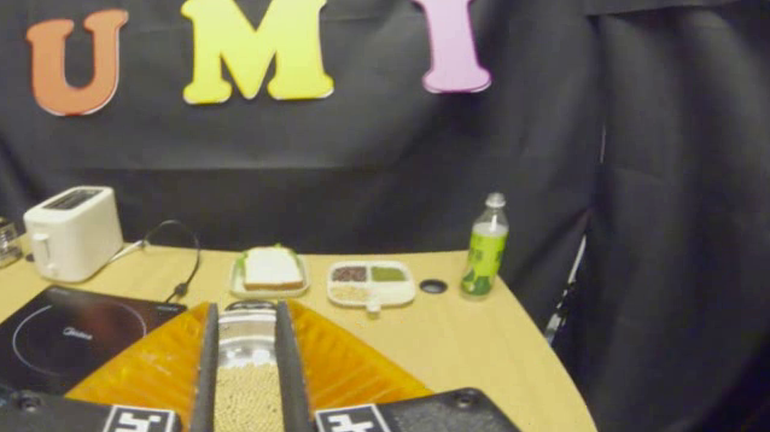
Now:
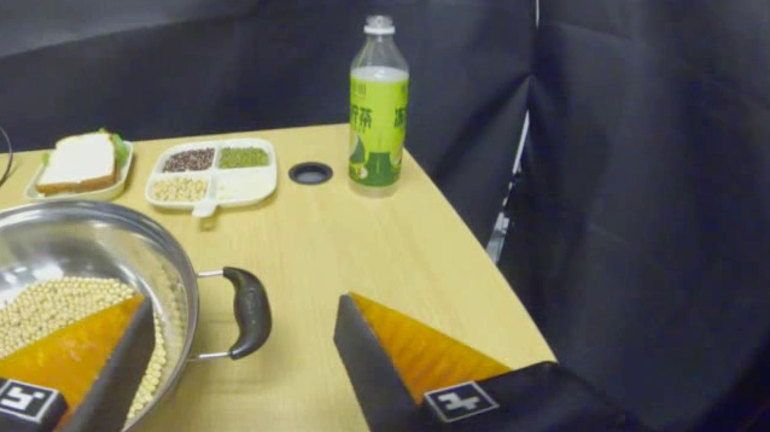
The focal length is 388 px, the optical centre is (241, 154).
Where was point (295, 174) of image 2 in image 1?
[422, 286]
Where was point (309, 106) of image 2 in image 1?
[427, 236]
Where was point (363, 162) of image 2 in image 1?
[472, 281]
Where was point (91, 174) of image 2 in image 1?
[286, 279]
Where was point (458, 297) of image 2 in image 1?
[520, 360]
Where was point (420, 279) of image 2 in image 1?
[501, 351]
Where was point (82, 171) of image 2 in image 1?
[278, 276]
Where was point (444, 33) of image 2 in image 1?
[529, 178]
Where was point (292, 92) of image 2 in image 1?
[417, 224]
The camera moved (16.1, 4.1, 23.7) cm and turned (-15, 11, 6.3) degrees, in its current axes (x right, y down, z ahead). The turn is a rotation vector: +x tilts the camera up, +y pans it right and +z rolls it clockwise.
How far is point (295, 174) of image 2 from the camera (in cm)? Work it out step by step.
Match in image 1: (422, 286)
Lens distortion: too large to triangulate
Depth by eye ≈ 48.6 cm
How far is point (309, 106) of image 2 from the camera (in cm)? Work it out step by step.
Match in image 1: (427, 236)
Lens distortion: too large to triangulate
Depth by eye ≈ 73.6 cm
